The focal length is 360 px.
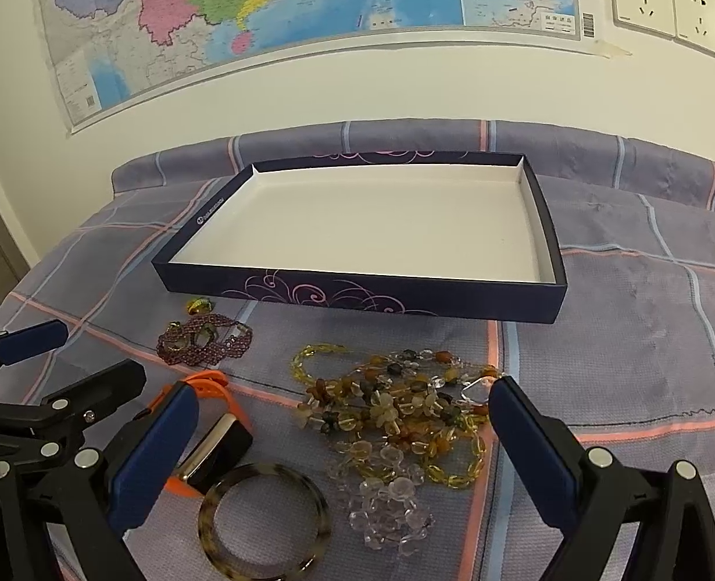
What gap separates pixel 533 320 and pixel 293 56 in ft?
1.306

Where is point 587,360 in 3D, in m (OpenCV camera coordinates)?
(0.130, 0.040, 0.168)

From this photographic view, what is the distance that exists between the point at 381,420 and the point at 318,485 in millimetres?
43

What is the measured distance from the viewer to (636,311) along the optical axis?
0.598 ft

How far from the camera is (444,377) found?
174 mm

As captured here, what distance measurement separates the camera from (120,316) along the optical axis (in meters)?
0.255

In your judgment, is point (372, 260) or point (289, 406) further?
point (372, 260)

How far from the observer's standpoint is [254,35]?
1.164 ft

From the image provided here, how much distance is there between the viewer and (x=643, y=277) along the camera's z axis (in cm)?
20.0

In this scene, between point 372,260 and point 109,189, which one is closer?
point 372,260

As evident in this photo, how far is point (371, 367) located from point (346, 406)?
0.096 ft

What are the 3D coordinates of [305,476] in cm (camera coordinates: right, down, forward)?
(-2.3, 8.5, 14.5)

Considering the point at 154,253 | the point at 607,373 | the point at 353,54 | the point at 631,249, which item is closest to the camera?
the point at 607,373

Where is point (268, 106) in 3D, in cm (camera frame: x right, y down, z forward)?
(-11.7, -24.7, 42.3)

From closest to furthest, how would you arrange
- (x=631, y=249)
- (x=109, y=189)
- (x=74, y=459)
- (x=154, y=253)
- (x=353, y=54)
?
1. (x=74, y=459)
2. (x=631, y=249)
3. (x=154, y=253)
4. (x=353, y=54)
5. (x=109, y=189)

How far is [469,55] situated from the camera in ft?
1.040

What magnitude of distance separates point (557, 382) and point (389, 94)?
0.357 meters

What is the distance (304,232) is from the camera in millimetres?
300

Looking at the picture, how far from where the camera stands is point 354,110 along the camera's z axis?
40.0cm

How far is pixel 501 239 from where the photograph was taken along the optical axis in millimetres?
257

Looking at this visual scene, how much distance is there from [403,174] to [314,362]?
0.722ft

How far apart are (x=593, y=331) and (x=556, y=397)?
5.6cm

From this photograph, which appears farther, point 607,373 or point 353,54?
point 353,54
